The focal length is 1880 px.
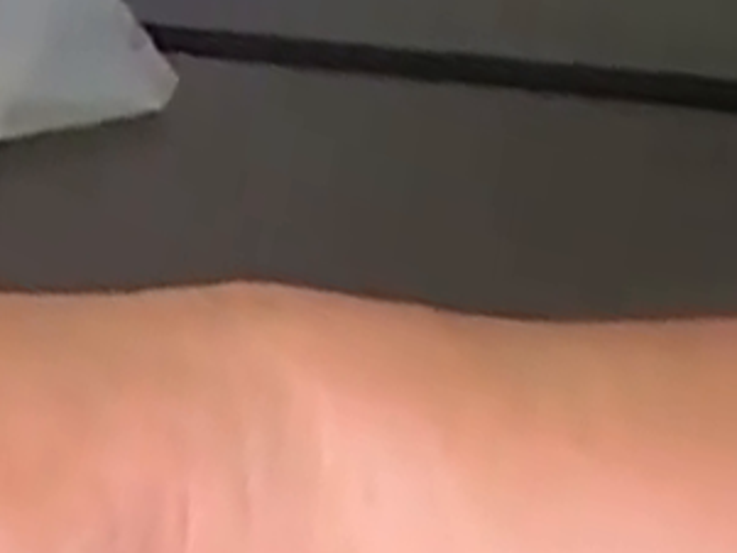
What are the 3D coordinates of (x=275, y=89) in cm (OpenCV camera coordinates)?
(-2.8, -5.6, 55.6)

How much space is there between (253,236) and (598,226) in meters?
0.106

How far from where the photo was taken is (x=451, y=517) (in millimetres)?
259

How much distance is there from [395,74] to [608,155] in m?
0.066

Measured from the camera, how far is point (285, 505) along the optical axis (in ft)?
0.811

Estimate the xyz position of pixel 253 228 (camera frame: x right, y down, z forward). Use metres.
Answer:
(-0.035, -0.015, 0.581)

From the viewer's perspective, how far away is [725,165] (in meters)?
0.533

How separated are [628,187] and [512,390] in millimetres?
289

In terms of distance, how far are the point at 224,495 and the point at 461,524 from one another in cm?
3.7

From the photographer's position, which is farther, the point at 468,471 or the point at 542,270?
the point at 542,270

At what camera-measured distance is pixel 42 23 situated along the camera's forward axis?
57.9 cm

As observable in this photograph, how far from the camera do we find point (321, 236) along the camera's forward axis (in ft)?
1.918

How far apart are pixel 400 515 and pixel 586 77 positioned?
29.3 centimetres

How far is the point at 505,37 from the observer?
1.198 m

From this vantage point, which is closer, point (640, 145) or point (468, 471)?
point (468, 471)

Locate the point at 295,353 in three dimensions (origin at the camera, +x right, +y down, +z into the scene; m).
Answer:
(-0.010, 0.010, 0.250)

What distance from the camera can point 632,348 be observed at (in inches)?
11.52

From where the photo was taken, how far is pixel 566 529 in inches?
10.46

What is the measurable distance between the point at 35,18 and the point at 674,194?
0.203 meters

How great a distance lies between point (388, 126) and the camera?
0.556m
